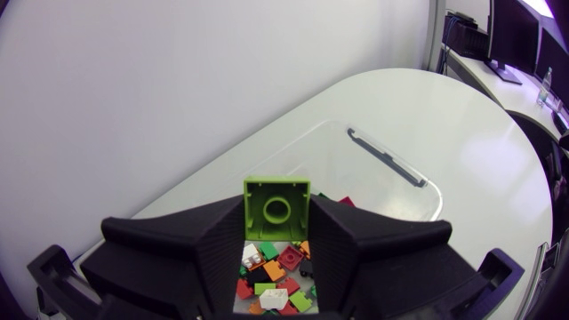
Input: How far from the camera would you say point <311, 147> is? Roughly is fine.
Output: 27 cm or so.
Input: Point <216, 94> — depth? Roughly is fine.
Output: I'd say 43 cm.
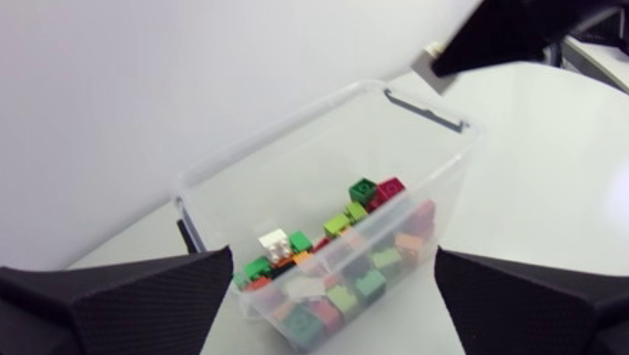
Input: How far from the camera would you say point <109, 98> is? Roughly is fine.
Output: 44 cm or so.
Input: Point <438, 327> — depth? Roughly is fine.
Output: I'd say 32 cm.
